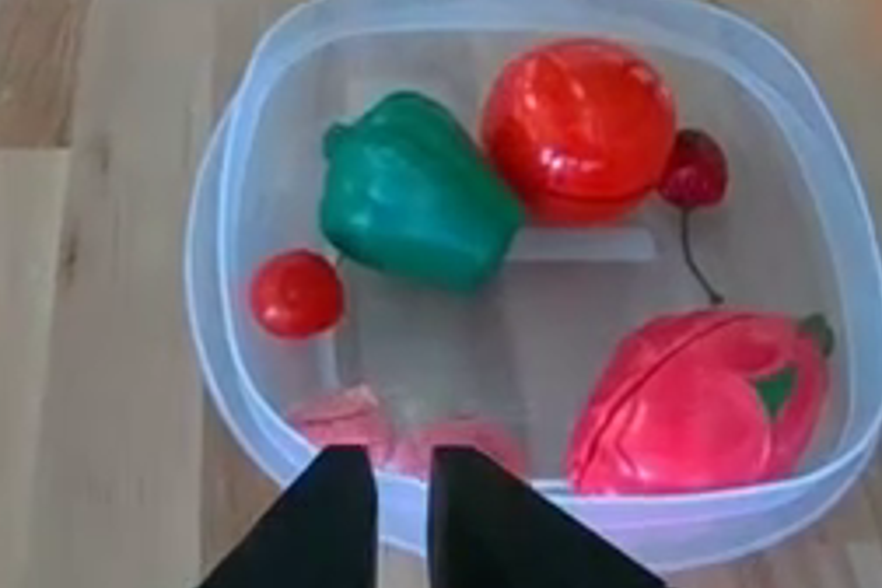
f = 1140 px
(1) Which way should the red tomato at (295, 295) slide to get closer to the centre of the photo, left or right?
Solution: right
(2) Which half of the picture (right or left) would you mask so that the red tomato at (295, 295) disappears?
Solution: left
